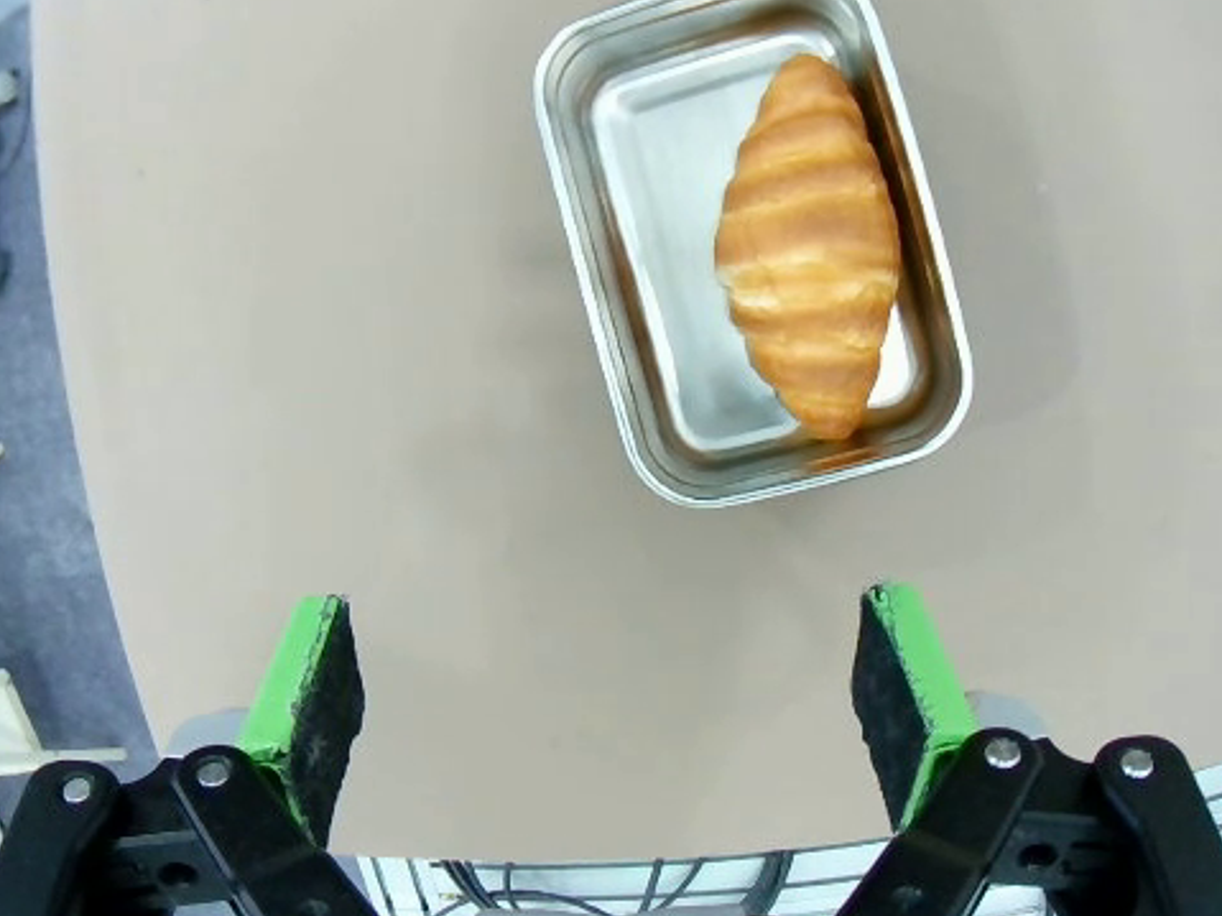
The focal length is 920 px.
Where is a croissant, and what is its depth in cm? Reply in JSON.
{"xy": [807, 251], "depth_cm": 32.2}
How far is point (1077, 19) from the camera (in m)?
0.33
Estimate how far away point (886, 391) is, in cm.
35.7
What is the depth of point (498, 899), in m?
0.58
